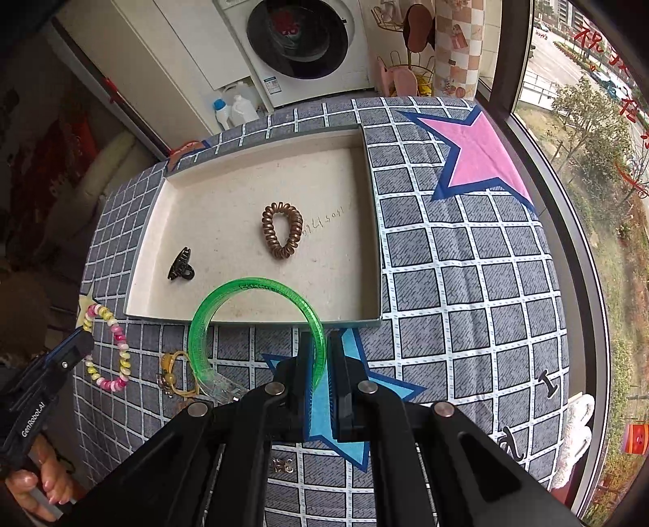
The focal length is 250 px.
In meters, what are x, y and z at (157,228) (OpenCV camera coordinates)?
(-0.226, -0.067, 0.295)

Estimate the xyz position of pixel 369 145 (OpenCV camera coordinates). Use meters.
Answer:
(0.062, -0.156, 0.263)

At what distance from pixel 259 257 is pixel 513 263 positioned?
0.826 ft

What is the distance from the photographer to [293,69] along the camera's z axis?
89.9 centimetres

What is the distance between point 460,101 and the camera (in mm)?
257

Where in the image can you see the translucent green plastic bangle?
(252, 320)

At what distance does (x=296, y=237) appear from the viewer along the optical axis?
22.2 cm

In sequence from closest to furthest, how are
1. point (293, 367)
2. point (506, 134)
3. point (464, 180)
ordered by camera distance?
point (293, 367) < point (464, 180) < point (506, 134)

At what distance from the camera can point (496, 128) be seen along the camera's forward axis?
0.737 m

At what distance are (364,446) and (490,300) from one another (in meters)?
0.164

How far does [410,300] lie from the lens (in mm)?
200

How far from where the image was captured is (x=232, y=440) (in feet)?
0.164

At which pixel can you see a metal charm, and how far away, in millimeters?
(170, 378), 221 millimeters

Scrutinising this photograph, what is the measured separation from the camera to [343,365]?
0.086 metres

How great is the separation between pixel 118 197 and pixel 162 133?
76.2 cm

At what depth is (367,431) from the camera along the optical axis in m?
0.061

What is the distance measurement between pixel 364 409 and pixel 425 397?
139 mm

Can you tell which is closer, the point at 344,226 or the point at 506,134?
the point at 344,226

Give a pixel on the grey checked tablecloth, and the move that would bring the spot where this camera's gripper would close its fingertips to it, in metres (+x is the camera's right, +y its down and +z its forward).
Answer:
(467,284), offset (0.129, -0.030, 0.061)

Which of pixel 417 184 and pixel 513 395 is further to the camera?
pixel 417 184
